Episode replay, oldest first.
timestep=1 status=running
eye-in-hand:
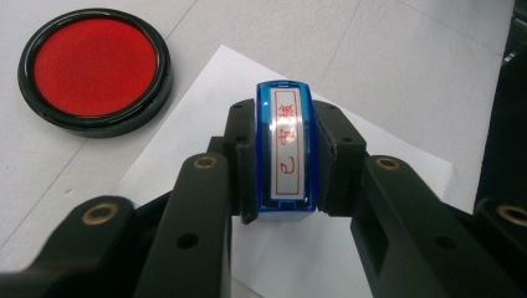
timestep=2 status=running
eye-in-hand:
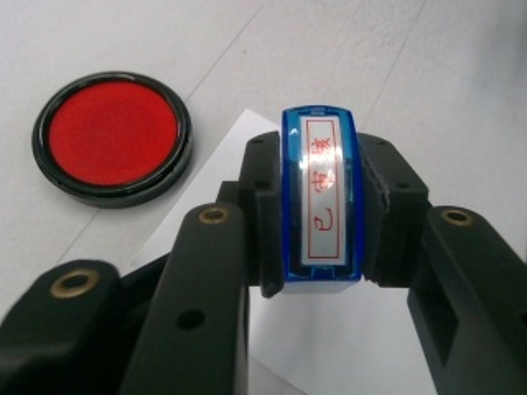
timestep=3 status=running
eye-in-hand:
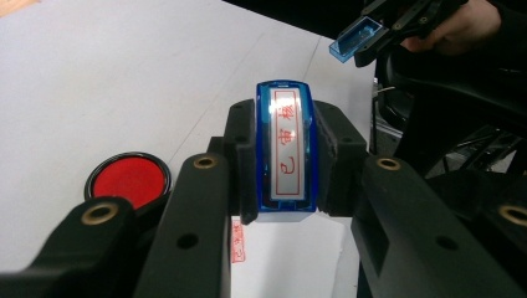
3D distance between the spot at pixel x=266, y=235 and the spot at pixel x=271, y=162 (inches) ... 6
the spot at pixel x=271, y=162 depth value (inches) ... 4
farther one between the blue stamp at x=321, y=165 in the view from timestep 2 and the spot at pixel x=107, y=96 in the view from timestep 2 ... spot at pixel x=107, y=96 in the view from timestep 2
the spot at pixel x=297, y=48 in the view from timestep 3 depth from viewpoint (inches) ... 18
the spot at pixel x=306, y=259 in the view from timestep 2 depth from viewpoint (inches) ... 4
